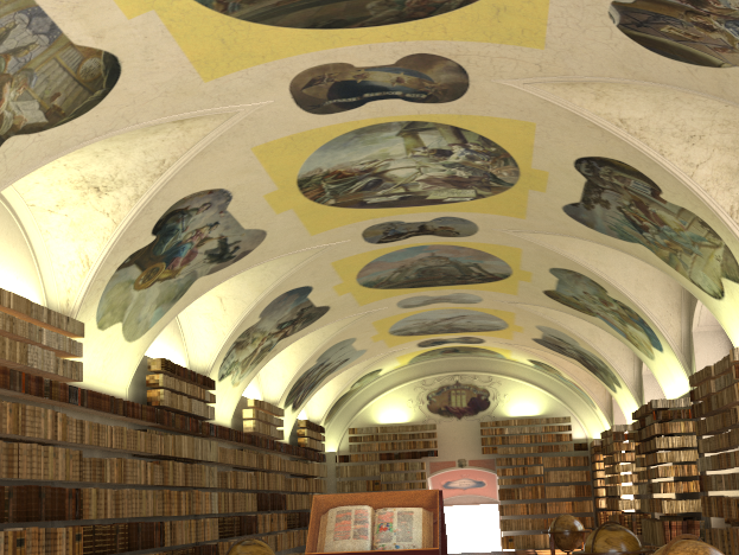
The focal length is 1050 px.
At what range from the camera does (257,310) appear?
23885 millimetres

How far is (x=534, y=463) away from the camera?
39.2 metres

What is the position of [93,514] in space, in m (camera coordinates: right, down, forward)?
(-4.23, 3.62, 15.90)

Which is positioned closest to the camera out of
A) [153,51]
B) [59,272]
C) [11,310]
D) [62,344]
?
[153,51]

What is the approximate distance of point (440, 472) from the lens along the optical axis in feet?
132

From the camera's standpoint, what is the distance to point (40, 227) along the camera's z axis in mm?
15879

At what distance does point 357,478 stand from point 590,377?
32.1 ft

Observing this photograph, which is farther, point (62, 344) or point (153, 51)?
point (62, 344)

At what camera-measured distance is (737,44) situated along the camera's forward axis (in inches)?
431

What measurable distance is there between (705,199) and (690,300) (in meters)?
7.99

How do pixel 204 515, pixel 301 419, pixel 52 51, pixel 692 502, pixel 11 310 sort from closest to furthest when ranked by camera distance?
1. pixel 52 51
2. pixel 11 310
3. pixel 692 502
4. pixel 204 515
5. pixel 301 419

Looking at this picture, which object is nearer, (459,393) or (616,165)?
(616,165)

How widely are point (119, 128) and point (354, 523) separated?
6302 mm

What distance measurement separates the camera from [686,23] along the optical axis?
11.1 meters

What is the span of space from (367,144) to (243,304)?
7.69m

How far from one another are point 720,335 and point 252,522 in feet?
39.9

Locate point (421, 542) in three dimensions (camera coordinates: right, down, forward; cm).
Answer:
(48, 245, 963)

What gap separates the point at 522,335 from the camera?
3425cm

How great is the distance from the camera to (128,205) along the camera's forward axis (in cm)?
1573

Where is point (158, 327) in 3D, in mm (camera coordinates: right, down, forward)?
(-4002, 958, 19844)

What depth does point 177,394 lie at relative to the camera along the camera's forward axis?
2155 centimetres

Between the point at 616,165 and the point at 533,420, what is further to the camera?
the point at 533,420

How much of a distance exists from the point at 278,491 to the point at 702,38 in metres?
24.1
